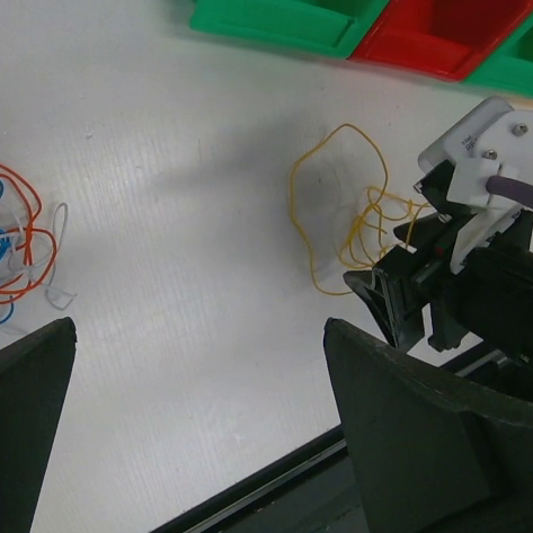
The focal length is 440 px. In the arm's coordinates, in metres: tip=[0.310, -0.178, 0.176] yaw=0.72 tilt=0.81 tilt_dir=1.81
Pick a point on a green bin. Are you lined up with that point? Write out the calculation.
Green bin: pixel (325, 27)
Going straight down, the gripper lands at: (95, 261)
Gap right in the picture: about 0.145 m
Gap up in the picture: about 0.151 m
Picture right, in the arm's axes = (cos(yaw), sin(yaw)) = (cos(0.72), sin(0.72)) = (0.752, 0.659)
Picture up, in the arm's axes = (-sin(yaw), cos(yaw)) = (-0.659, 0.752)
Move = gap right * picture right + gap up * picture up = 0.145 * (0.752, 0.659) + 0.151 * (-0.659, 0.752) = (0.010, 0.209) m
Target = tip + move = (0.310, -0.178) + (0.010, 0.209) = (0.320, 0.031) m
Distance to move = sqrt(0.010^2 + 0.209^2) = 0.209 m
Lined up (within 0.02 m)? 0.209 >= 0.02, so no
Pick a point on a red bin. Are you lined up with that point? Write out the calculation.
Red bin: pixel (437, 38)
Going straight down, the gripper lands at: (95, 261)
Gap right in the picture: about 0.244 m
Gap up in the picture: about 0.155 m
Picture right, in the arm's axes = (cos(yaw), sin(yaw)) = (cos(0.72), sin(0.72)) = (0.752, 0.659)
Picture up, in the arm's axes = (-sin(yaw), cos(yaw)) = (-0.659, 0.752)
Move = gap right * picture right + gap up * picture up = 0.244 * (0.752, 0.659) + 0.155 * (-0.659, 0.752) = (0.081, 0.277) m
Target = tip + move = (0.310, -0.178) + (0.081, 0.277) = (0.391, 0.099) m
Distance to move = sqrt(0.081^2 + 0.277^2) = 0.289 m
Lined up (within 0.02 m)? 0.289 >= 0.02, so no
